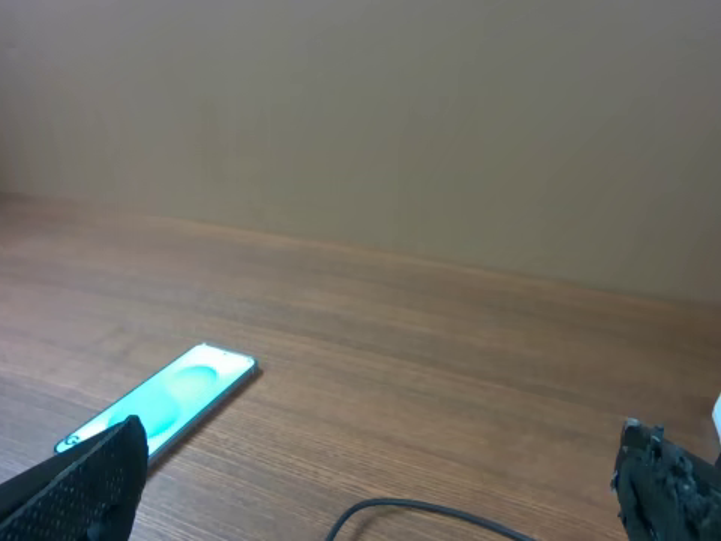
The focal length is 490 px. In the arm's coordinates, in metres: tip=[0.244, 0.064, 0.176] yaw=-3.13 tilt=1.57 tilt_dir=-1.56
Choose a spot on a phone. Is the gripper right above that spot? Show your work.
Phone: at (171, 400)
Spot straight below the gripper: below the image
Offset right in the image ≈ -0.155 m
Offset up in the image ≈ 0.221 m
Image right, in the arm's axes = (cos(yaw), sin(yaw)) = (cos(-3.13), sin(-3.13)) = (-1.000, -0.012)
Image up, in the arm's axes = (-sin(yaw), cos(yaw)) = (0.012, -1.000)
Move = offset right * image right + offset up * image up = -0.155 * (-1.000, -0.012) + 0.221 * (0.012, -1.000) = (0.158, -0.219) m
Goal = tip + move = (0.244, 0.064) + (0.158, -0.219) = (0.402, -0.155) m
Distance to move = sqrt(0.158^2 + (-0.219)^2) = 0.270 m
Lined up (within 0.02 m)? 0.270 >= 0.02, so no
